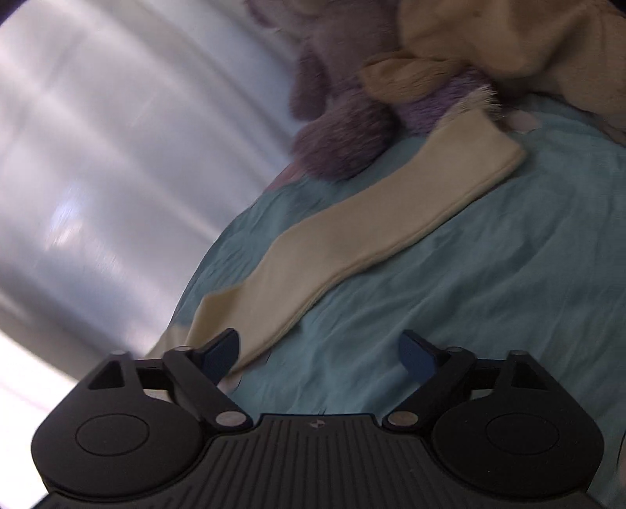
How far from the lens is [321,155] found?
1.031ft

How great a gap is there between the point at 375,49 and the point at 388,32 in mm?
30

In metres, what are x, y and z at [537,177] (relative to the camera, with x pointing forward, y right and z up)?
(0.164, 0.163, 0.065)

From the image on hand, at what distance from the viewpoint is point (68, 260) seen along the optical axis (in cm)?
44.2

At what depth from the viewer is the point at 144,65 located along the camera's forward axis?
1.273 feet

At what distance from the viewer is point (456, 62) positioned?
0.652 feet

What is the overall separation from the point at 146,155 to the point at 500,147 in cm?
56.7

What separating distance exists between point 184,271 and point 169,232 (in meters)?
0.095

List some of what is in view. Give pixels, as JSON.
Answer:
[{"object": "sleeve", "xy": [376, 219]}]

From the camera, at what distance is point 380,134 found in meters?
0.305

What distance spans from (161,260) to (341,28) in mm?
545

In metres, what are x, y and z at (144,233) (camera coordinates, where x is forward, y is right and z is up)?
(0.525, -0.356, 0.064)

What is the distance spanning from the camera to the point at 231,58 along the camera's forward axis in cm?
46.0

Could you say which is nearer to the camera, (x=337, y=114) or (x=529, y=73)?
(x=529, y=73)

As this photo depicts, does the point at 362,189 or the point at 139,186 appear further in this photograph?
the point at 139,186

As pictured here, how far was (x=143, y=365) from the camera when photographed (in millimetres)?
78

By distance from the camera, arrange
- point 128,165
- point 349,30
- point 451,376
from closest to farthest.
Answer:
point 451,376 → point 349,30 → point 128,165

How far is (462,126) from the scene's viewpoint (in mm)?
216
